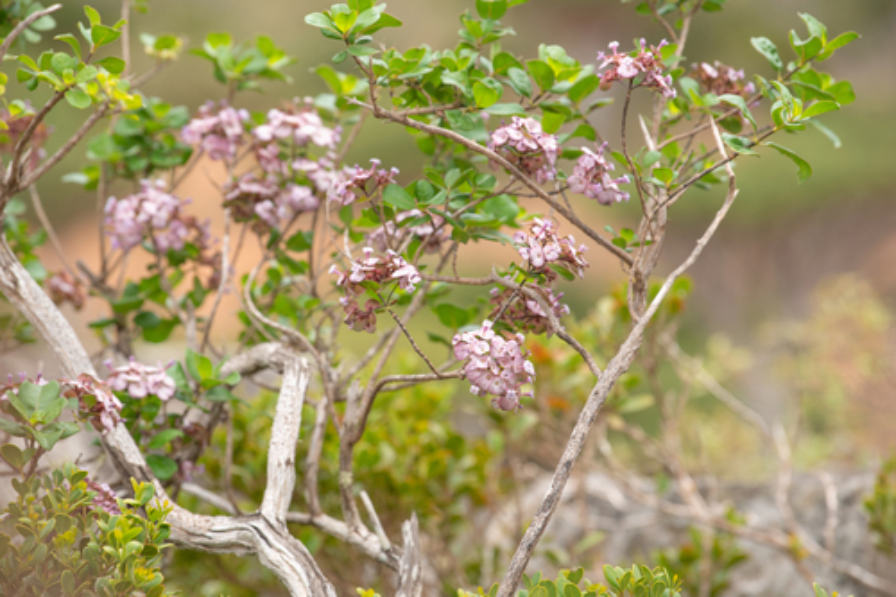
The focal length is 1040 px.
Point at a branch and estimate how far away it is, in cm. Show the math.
Location: (506, 165)
Edges: (355, 101), (631, 259)
Size in pixels = √((631 - 355)² + (259 - 101)²) = 318 px
Real size ≈ 14.7 cm
Distance = focal length · real size / size in pixels = 1040 · 14.7 / 318 = 48.1 cm
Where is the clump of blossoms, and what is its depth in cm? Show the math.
Location: (153, 221)
Edges: (106, 212), (206, 230)
Size in pixels = √((206 - 106)² + (230 - 212)²) = 102 px
Real size ≈ 5.9 cm
Distance = focal length · real size / size in pixels = 1040 · 5.9 / 102 = 60.2 cm
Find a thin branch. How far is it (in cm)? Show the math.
Location: (285, 441)
Edges: (273, 520), (298, 359)
Size in pixels = √((298 - 273)² + (520 - 359)²) = 163 px
Real size ≈ 8.2 cm
Distance = focal length · real size / size in pixels = 1040 · 8.2 / 163 = 52.3 cm
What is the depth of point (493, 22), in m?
0.532
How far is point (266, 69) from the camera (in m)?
0.638
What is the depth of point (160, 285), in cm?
64.9
